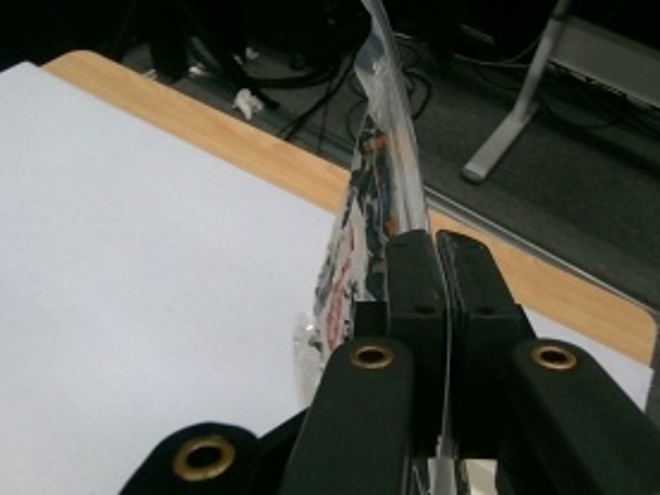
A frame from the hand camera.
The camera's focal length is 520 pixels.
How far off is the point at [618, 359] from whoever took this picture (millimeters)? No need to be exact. 442mm
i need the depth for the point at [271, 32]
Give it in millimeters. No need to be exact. 1762mm
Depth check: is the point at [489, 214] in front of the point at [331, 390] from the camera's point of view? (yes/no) no
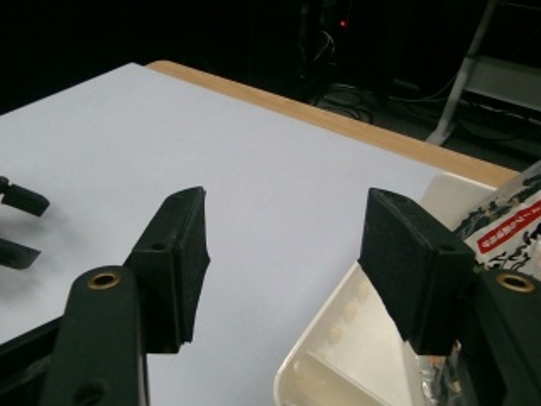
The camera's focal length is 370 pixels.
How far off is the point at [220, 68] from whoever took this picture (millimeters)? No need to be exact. 1699mm
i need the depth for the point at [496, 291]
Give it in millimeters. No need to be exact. 67mm
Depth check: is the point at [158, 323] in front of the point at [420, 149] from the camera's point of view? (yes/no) yes
